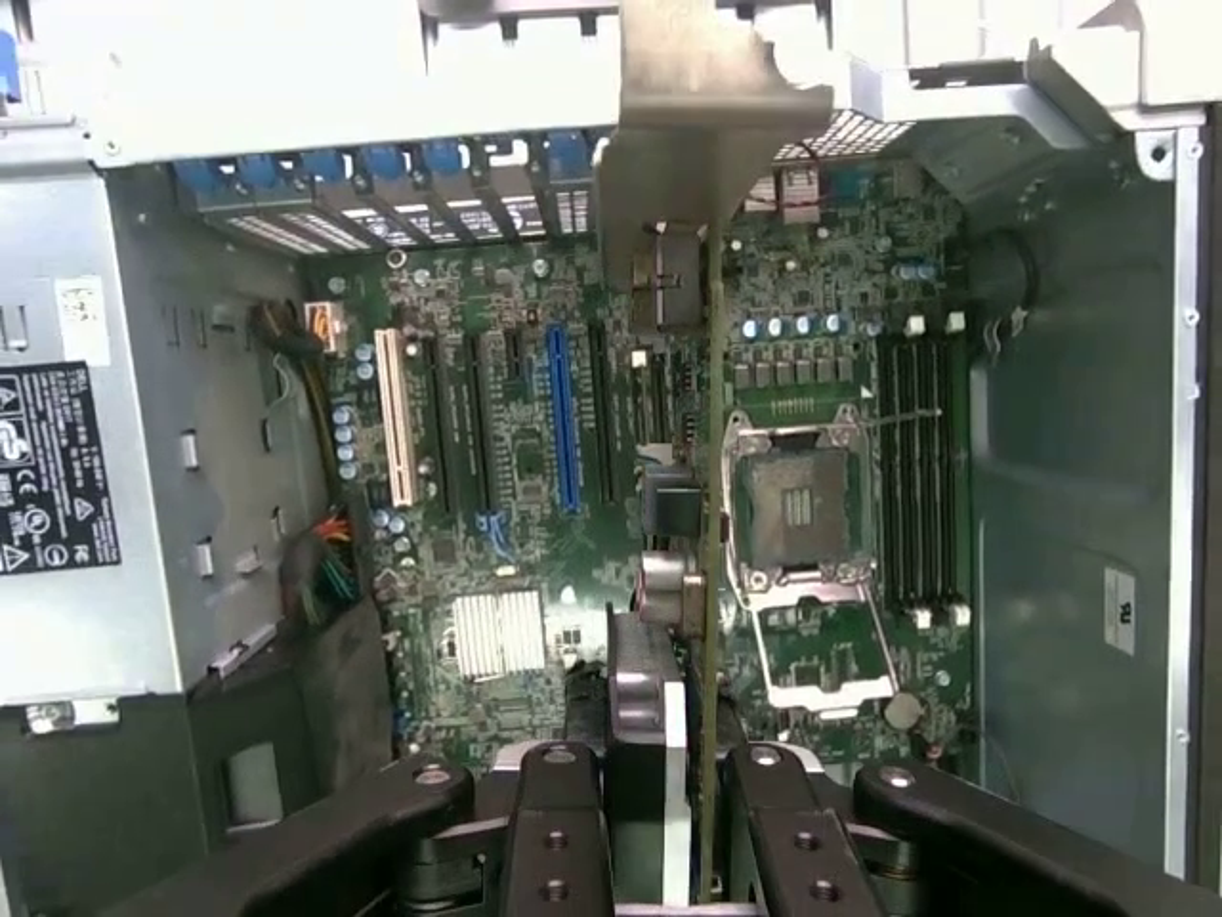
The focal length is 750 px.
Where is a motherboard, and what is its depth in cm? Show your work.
Pixel: (506, 411)
Opposite edges: (344, 492), (963, 458)
Size in the image = √((963 − 344)² + (492 − 458)²) = 620 px
Actual size ≈ 31.4 cm
Distance from the camera = focal length × actual size / size in the image = 750 × 31.4 / 620 = 38.0 cm
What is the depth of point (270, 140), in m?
0.218
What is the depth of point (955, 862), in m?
0.090
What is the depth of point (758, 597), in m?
0.382
